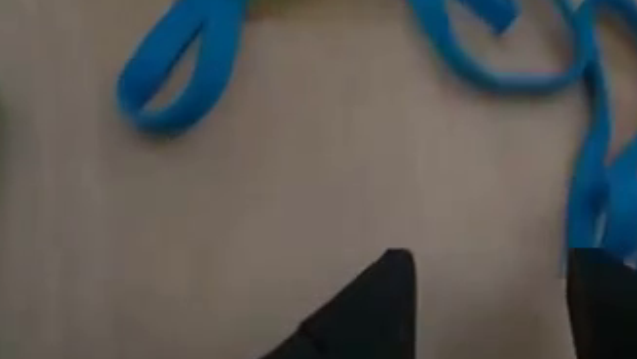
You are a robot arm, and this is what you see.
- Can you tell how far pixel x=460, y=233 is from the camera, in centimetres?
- About 11.7 cm.
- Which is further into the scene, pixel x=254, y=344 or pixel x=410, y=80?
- Pixel x=410, y=80.
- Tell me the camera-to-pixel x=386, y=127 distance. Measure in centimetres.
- About 12.4 cm.
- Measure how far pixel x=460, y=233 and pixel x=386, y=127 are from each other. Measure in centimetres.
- About 2.5 cm.
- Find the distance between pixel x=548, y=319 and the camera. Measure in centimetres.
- About 11.3 cm.
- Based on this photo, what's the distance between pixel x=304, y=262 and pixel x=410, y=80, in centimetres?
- About 4.3 cm.
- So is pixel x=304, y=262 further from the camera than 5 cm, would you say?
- Yep.
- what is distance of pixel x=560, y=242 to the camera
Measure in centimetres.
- About 11.8 cm.
